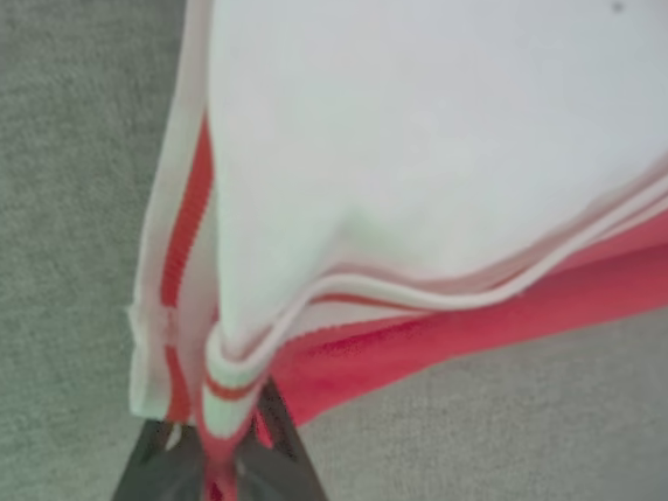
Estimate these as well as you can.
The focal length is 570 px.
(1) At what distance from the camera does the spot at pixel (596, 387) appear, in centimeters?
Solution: 15.2 centimeters
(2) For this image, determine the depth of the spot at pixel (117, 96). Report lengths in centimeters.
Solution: 8.9 centimeters
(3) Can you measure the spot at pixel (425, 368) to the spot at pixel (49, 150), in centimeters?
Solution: 8.4 centimeters
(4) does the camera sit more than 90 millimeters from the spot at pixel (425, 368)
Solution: yes
